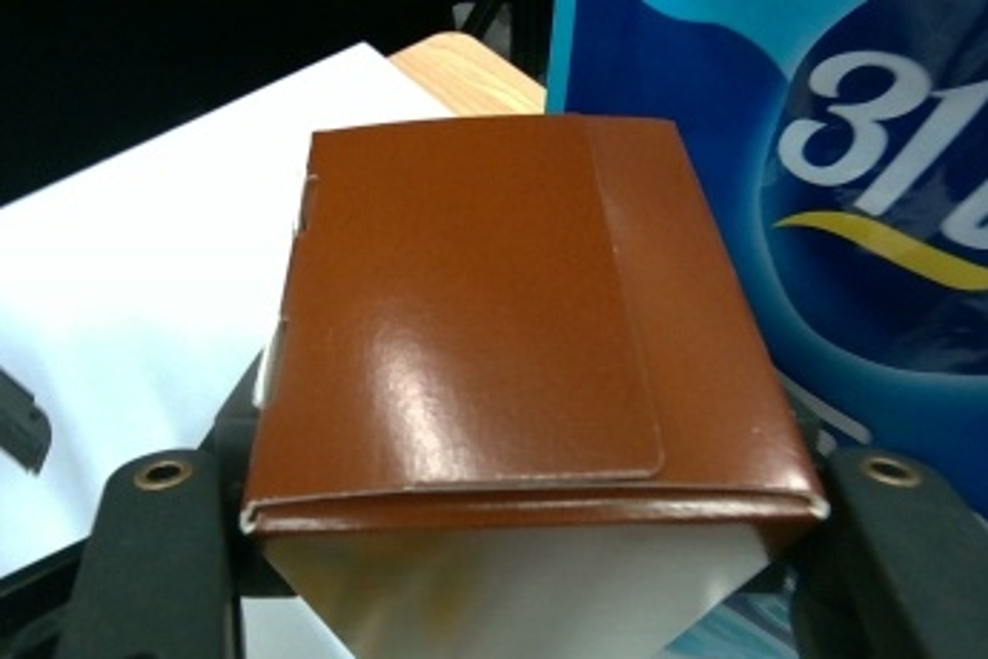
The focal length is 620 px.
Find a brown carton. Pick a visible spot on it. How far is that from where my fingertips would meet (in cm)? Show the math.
Where the fingertips would meet: pixel (502, 391), depth ≈ 11.2 cm
Brown carton: pixel (499, 328), depth ≈ 7.9 cm
Forward = object depth − fingertip depth = 7.9 − 11.2 = -3.3 cm
Right of the fingertips ≈ -0.3 cm
Down from the fingertips ≈ -1.0 cm
Distance = √(forward² + right² + down²) = √((-3.3)² + (-0.3)² + (-1.0)²) = 3.5 cm
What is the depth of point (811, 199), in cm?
11.2
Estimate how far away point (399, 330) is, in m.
0.08
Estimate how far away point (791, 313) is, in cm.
12.2
